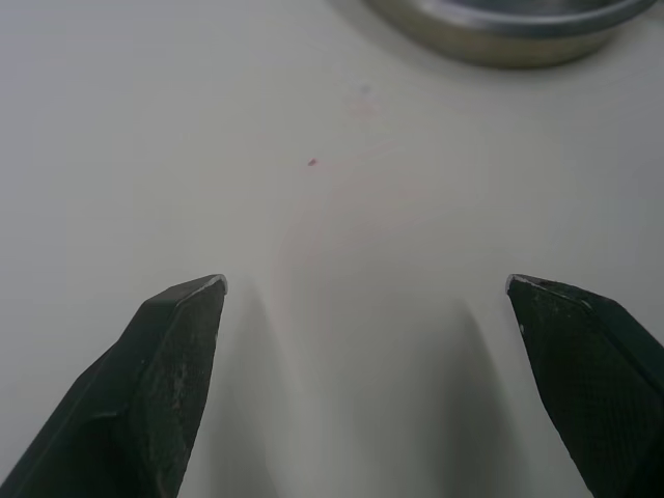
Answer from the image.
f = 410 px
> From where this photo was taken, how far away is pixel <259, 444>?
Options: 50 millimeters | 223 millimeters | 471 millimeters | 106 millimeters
106 millimeters
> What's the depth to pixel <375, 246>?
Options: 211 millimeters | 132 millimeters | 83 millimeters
132 millimeters
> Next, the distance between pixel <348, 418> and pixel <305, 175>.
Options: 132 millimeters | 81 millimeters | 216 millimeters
81 millimeters
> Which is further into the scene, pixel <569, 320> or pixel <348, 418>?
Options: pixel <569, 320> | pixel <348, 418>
pixel <348, 418>
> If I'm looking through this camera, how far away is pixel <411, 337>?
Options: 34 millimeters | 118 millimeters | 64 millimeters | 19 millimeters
118 millimeters
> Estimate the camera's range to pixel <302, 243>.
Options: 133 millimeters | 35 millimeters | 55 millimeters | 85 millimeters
133 millimeters
